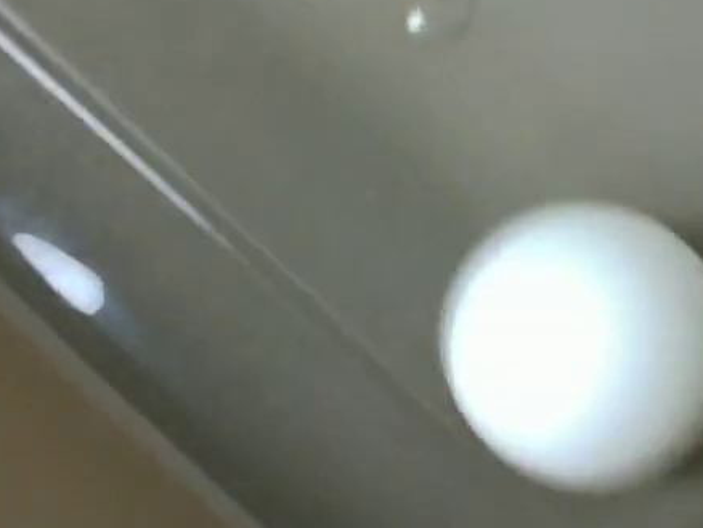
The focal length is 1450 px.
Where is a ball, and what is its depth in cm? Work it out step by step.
Position in the image: (588, 323)
Endpoints: (490, 236), (686, 454)
Size in pixels = √((686 - 490)² + (454 - 236)²) = 293 px
True size ≈ 4.3 cm
Depth = focal length × true size / size in pixels = 1450 × 4.3 / 293 = 21.3 cm
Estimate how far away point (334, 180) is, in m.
0.230
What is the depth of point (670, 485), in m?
0.224
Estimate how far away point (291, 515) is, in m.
0.226
